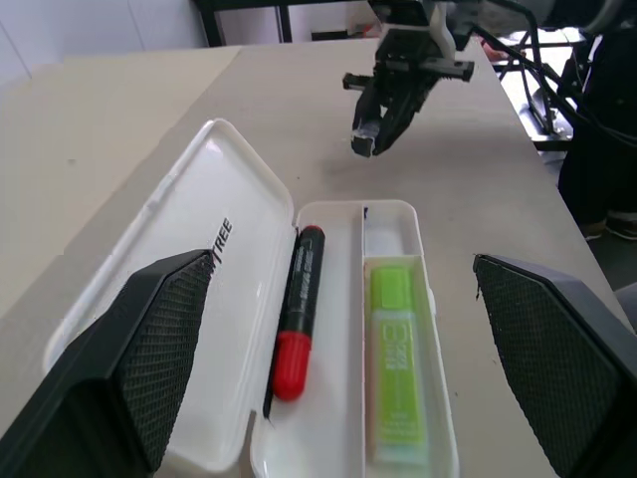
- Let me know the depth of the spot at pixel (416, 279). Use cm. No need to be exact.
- 24 centimetres, roughly.
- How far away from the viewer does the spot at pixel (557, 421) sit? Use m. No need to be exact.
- About 0.07 metres from the camera.
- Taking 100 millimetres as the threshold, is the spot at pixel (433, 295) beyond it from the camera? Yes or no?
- Yes
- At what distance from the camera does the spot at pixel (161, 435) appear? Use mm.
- The camera is 71 millimetres from the spot at pixel (161, 435).
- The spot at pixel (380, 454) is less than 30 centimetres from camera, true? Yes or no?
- Yes
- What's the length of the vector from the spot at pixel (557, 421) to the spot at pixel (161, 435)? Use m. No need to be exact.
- Roughly 0.07 metres in a straight line.
